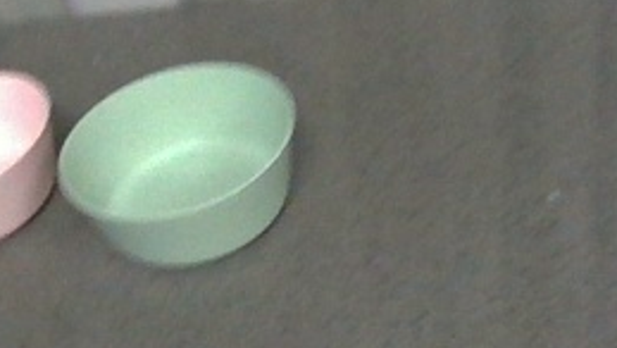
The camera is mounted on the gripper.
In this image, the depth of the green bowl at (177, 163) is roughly 0.509 m.
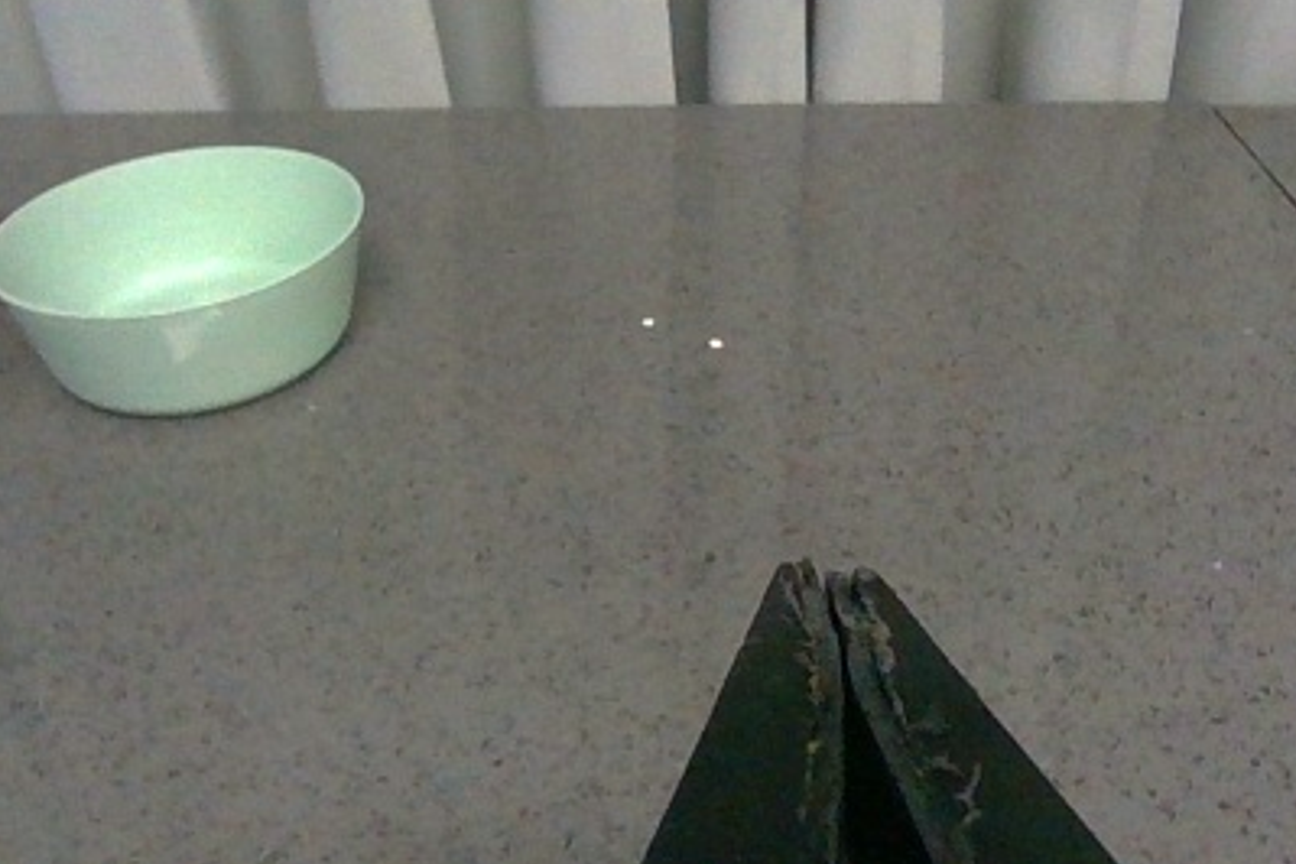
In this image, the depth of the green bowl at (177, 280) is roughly 0.468 m.
